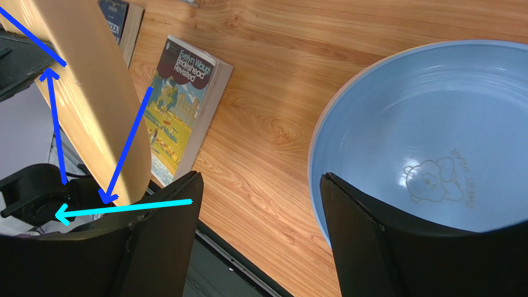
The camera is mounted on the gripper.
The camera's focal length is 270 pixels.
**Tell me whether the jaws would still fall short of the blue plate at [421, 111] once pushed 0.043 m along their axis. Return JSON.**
{"answer": true}

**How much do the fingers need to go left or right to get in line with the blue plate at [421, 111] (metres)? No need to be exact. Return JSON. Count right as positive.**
{"right_m": 0.13}

